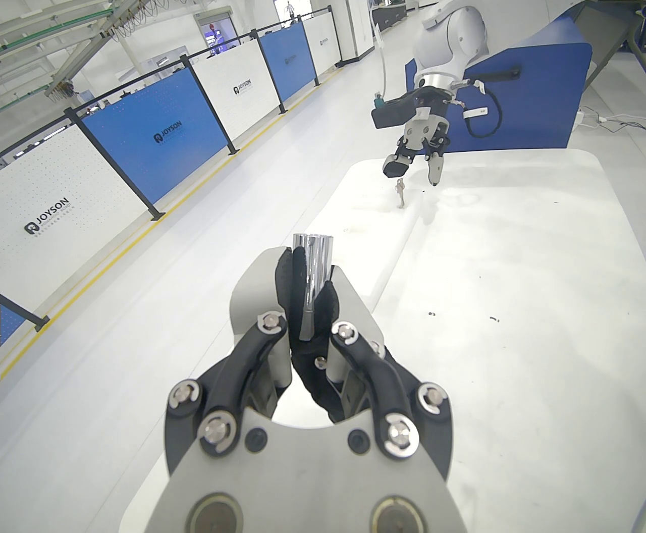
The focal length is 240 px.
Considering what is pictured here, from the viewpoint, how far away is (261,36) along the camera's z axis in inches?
134.24

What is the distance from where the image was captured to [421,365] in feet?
1.060

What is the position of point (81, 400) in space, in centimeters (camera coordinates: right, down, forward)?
(-130.3, 73.9, 127.9)

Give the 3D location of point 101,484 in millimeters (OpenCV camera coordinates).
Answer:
(-893, 917, 927)

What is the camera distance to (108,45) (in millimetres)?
3574

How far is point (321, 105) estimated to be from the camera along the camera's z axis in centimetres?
365.9

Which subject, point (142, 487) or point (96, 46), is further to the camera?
point (96, 46)

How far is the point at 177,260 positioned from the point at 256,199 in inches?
33.74

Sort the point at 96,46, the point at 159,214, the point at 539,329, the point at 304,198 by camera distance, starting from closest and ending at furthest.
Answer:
the point at 539,329, the point at 304,198, the point at 159,214, the point at 96,46

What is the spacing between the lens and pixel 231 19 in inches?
169.51

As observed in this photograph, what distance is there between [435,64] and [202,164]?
3269mm

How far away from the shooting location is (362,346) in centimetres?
8.4

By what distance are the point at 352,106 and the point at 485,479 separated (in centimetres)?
375.9

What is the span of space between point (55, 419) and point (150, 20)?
571.8 centimetres

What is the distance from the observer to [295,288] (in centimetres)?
11.7

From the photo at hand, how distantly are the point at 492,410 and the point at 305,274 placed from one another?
11.95 inches

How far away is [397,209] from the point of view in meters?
0.515

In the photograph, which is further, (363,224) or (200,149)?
(200,149)

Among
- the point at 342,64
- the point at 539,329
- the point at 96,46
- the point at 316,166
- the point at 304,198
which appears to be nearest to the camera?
the point at 539,329

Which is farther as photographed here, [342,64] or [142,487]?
[342,64]

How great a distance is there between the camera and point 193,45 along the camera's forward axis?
4189 mm

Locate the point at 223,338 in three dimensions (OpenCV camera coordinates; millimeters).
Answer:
(-451, 356, 1271)

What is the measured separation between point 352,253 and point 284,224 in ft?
4.531
